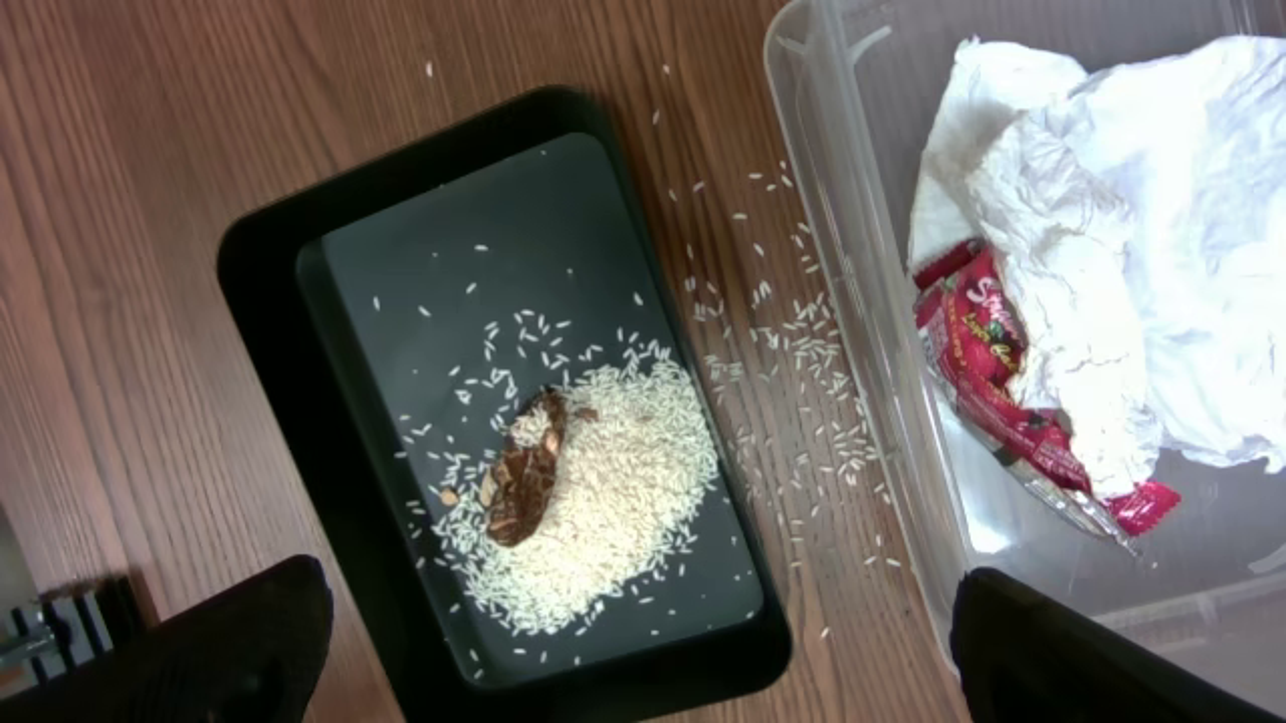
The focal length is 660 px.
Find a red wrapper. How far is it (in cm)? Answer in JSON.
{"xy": [967, 320], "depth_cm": 26.9}
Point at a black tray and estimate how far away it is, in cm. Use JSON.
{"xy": [511, 183], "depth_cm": 30.1}
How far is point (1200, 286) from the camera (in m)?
0.262
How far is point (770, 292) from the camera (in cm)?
29.9
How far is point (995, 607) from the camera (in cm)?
8.5
